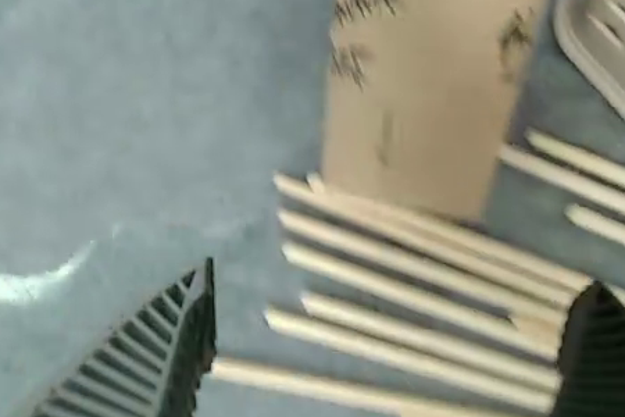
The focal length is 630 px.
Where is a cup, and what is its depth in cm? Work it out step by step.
Pixel: (435, 35)
Endpoints: (332, 19), (525, 65)
Apparent size = √((525 - 332)² + (65 - 19)²) = 198 px
Actual size ≈ 5.9 cm
Depth = focal length × actual size / apparent size = 630 × 5.9 / 198 = 18.8 cm
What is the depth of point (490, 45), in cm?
17.6
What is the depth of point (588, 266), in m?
0.22
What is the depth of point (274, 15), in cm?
25.3
